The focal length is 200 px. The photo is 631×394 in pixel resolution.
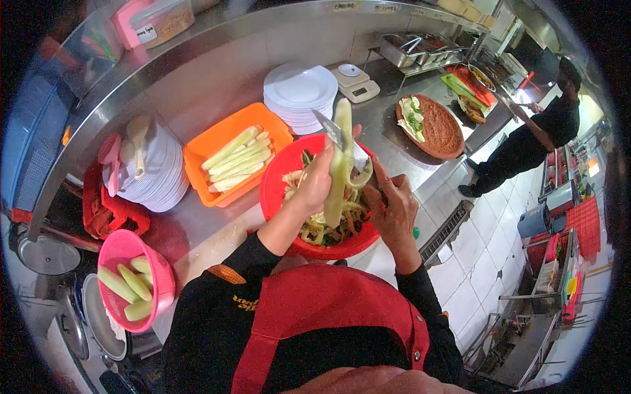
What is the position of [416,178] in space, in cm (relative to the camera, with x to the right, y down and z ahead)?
(36.5, -6.7, 63.7)

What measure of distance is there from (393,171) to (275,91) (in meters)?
0.46

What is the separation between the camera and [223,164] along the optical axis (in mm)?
556

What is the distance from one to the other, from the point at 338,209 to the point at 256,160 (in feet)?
1.13

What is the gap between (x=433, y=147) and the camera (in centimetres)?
64.0

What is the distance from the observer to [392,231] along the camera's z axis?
0.951 feet

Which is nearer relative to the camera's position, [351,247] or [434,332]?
[434,332]

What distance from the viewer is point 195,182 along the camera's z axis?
49.5cm

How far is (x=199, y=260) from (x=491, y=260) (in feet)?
7.65

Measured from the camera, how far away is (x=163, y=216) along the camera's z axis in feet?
1.77

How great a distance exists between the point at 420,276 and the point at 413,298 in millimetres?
44

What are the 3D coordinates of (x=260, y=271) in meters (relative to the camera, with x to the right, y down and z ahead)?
(-0.089, 0.129, 0.329)

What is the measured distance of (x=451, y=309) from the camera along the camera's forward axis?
3.875ft

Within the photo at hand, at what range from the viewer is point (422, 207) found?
59.70 inches

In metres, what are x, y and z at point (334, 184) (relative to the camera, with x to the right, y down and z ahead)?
(0.034, -0.020, 0.294)

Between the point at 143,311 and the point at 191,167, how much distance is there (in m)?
0.44

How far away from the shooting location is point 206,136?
0.55 m

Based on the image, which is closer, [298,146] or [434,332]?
[434,332]

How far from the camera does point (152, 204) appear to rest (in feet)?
1.47

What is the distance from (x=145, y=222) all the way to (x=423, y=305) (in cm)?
80.2
